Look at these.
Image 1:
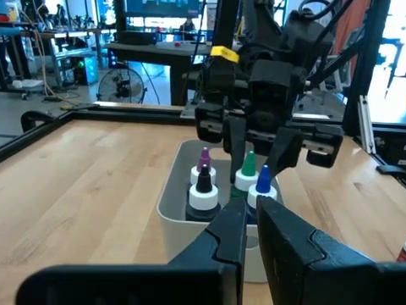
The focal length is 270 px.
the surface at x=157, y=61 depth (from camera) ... 1.166 m
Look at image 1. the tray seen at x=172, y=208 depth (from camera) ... 0.326 m
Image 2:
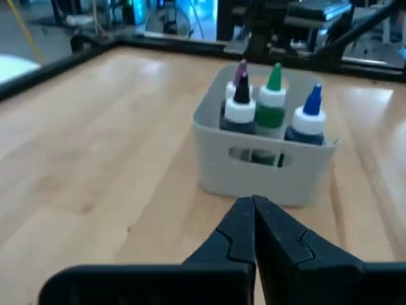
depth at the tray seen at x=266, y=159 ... 0.261 m
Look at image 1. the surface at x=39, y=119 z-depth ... 0.681 m
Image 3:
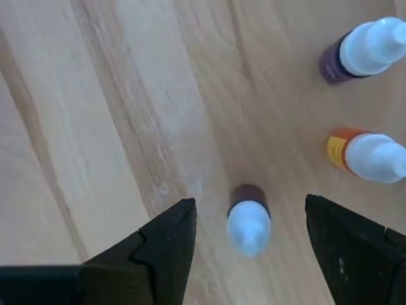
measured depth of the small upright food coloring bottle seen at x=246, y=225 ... 0.102 m
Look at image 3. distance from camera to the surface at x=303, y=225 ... 0.130 m
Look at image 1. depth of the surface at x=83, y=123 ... 0.734 m
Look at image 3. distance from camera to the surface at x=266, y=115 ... 0.125 m
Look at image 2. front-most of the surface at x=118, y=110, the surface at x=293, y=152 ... the surface at x=293, y=152
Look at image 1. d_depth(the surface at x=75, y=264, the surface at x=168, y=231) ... 0.052 m
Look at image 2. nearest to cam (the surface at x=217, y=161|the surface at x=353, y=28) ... the surface at x=217, y=161
